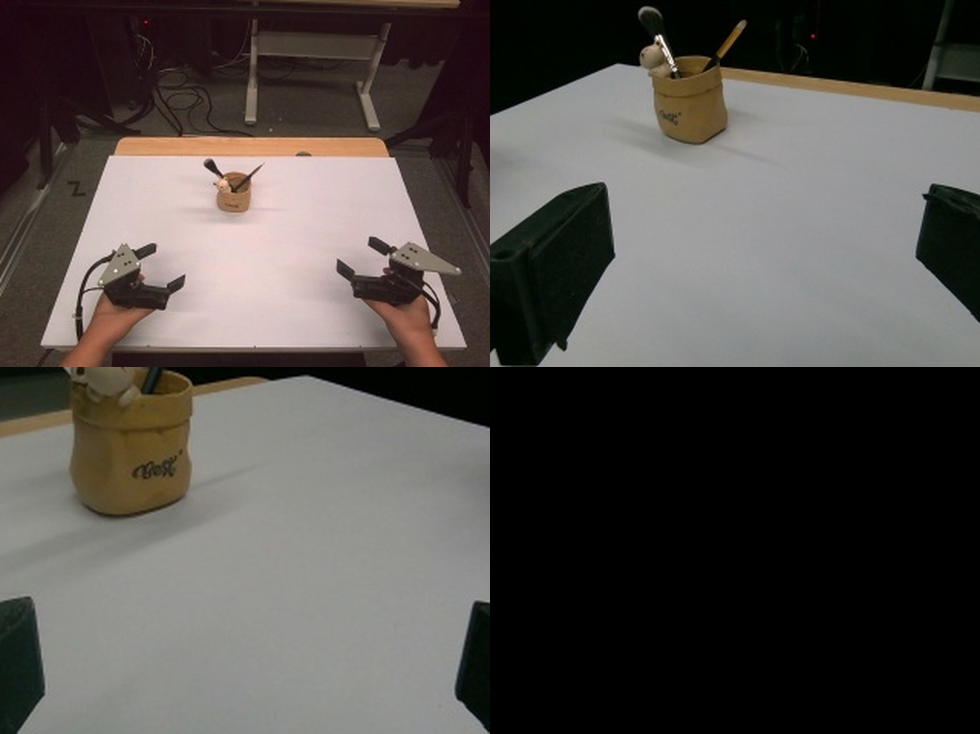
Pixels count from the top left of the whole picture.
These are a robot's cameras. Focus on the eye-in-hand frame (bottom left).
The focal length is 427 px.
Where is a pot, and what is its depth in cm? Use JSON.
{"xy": [130, 444], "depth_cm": 26.0}
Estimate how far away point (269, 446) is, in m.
0.41
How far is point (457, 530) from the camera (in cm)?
31.2
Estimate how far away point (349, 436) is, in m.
0.45
